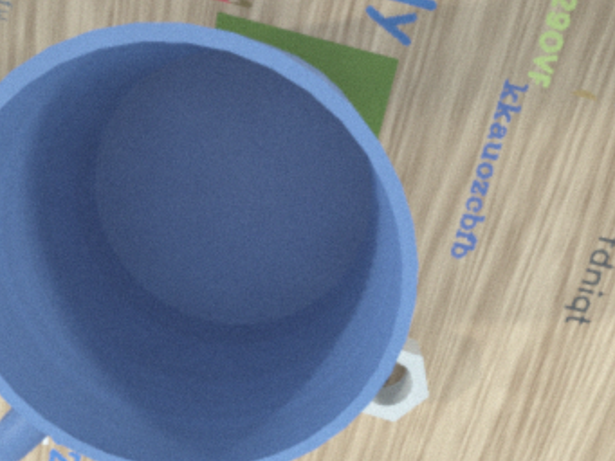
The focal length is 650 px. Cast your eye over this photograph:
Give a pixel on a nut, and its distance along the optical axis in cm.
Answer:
(404, 388), 21.6 cm

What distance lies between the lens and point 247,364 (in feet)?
0.604

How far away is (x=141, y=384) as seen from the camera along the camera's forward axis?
6.48 inches

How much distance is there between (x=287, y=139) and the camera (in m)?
0.201

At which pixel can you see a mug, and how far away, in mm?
(174, 253), 210 mm

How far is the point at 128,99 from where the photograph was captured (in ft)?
0.653

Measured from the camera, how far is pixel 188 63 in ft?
0.644
